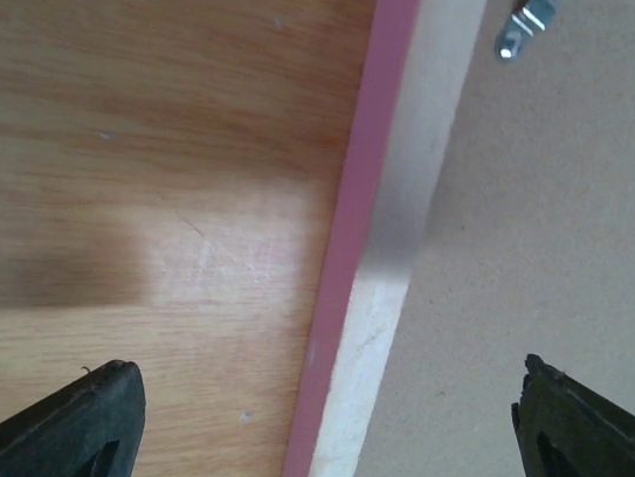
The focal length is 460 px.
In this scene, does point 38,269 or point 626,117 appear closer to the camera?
point 38,269

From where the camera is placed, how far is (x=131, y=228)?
0.349ft

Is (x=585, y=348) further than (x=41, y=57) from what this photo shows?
Yes

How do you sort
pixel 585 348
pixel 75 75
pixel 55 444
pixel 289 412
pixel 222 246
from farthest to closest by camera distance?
pixel 585 348
pixel 289 412
pixel 222 246
pixel 75 75
pixel 55 444

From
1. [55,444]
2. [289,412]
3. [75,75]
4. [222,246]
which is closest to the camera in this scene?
[55,444]

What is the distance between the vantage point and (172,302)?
0.118 meters

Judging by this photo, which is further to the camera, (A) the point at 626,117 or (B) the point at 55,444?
(A) the point at 626,117

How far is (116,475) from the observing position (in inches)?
3.39

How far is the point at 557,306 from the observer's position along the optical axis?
15.6cm

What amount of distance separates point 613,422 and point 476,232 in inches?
2.85

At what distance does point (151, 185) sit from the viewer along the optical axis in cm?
10.4

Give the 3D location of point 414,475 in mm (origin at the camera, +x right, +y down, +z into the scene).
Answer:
(36, 88, 172)

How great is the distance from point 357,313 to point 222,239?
3.8cm

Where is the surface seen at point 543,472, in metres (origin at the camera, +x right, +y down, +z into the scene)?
(0.041, 0.042, 0.082)

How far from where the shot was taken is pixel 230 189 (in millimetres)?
109

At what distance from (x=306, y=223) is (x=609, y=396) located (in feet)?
0.531

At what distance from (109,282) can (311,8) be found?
0.078 metres

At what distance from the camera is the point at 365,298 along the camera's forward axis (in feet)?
0.359

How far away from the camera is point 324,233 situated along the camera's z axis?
12.2 cm

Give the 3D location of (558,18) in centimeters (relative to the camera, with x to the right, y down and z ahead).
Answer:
(6.0, -5.5, 11.0)

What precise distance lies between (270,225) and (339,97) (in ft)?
0.117

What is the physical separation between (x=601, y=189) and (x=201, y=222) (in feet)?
0.394

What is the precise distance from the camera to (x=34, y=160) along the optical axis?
9.4cm
